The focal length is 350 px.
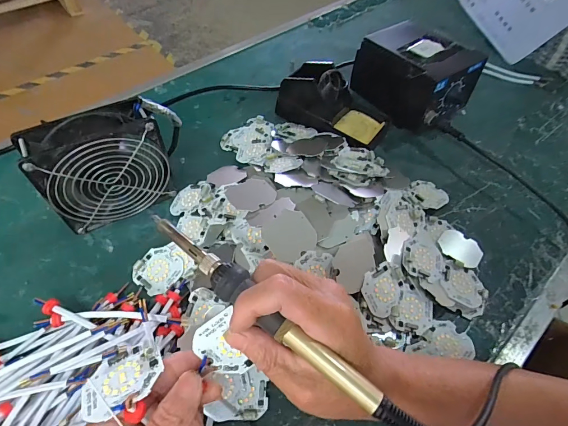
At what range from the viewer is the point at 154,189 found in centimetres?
38.7

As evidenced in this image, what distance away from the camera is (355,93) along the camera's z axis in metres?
0.544

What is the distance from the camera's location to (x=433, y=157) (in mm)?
479

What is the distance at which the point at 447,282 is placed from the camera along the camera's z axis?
35.9cm

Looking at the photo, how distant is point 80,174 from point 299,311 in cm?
26.0

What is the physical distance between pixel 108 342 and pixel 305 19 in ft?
2.125

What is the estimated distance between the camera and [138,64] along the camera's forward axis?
1744mm

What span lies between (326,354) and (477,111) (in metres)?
0.511

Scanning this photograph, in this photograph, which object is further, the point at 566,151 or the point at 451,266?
the point at 566,151

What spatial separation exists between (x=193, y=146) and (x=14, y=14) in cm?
209.6

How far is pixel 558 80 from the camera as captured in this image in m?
0.597

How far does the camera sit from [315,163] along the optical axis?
41.6 cm

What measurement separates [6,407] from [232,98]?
1.438 feet

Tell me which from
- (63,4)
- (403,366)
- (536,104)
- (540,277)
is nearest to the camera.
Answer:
(403,366)

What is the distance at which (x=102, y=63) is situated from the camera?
1.728m

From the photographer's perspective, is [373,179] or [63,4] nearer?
[373,179]

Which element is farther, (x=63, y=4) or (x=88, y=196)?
(x=63, y=4)

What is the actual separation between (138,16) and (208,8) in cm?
39.9

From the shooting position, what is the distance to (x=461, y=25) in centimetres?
68.3

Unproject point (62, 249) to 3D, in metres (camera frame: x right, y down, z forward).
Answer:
(-0.239, 0.040, 0.374)

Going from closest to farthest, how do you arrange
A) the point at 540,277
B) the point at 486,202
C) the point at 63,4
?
the point at 540,277
the point at 486,202
the point at 63,4

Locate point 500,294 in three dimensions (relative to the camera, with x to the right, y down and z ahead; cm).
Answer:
(23.2, 8.7, 37.1)

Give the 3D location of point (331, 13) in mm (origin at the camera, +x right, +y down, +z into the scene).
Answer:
(94, -400, 694)
